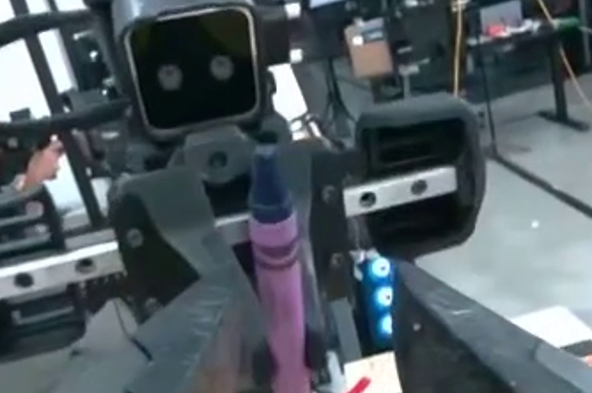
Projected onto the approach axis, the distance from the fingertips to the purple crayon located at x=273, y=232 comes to 0.4 inches.
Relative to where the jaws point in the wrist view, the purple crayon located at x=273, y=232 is 0.4 inches up.
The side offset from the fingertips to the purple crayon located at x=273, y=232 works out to 0.4 inches to the left.
